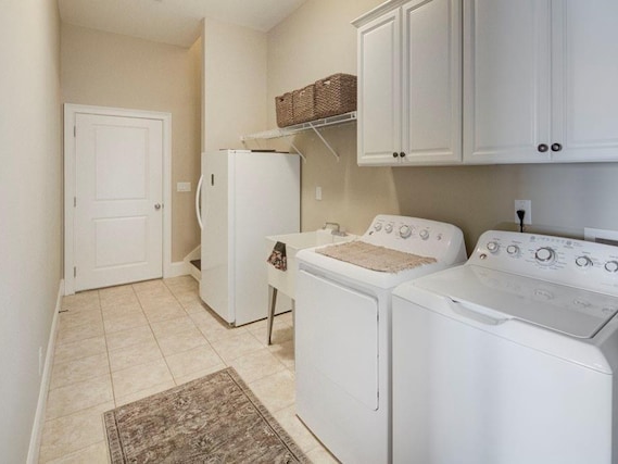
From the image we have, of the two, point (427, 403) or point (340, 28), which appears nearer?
point (427, 403)

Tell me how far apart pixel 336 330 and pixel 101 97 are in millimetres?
4118

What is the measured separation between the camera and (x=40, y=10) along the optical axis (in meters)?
2.39

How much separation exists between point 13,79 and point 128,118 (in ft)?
10.2

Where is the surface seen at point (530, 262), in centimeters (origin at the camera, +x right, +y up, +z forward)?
(91, -13, 149)

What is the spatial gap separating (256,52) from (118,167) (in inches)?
82.8

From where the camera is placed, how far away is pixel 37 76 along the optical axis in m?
2.30

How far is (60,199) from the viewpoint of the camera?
13.3ft

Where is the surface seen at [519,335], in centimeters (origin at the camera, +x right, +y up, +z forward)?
(60, -29, 103)

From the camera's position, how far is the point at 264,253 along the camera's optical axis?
11.1 ft

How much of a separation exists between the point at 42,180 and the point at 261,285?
1781mm

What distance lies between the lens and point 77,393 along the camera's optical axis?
2341 mm

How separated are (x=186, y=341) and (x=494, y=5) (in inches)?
117

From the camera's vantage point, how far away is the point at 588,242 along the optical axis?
53.5 inches

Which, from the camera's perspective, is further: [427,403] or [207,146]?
[207,146]

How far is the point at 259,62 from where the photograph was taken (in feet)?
13.4

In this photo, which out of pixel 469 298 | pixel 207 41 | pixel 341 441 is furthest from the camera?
pixel 207 41

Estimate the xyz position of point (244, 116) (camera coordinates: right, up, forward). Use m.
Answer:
(-0.69, 1.25, 4.05)

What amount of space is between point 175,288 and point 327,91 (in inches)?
119

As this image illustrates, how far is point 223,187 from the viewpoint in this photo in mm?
3220

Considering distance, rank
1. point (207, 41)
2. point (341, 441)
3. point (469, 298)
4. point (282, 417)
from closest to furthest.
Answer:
point (469, 298) < point (341, 441) < point (282, 417) < point (207, 41)

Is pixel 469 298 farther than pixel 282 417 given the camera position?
No

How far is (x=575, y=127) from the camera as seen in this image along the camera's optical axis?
1.25m
